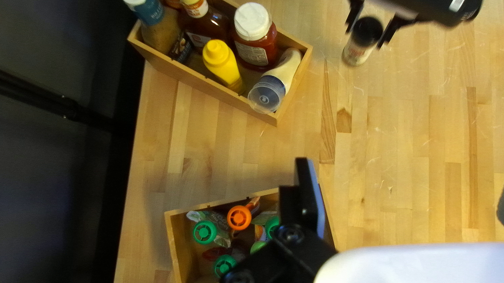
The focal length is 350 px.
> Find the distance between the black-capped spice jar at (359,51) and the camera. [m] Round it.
Looks like 0.55 m.
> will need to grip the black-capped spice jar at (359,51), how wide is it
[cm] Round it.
About 4 cm across.
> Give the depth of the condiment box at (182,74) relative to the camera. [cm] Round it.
61 cm from the camera.
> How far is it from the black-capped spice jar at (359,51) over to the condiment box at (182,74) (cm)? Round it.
Estimated: 30 cm.
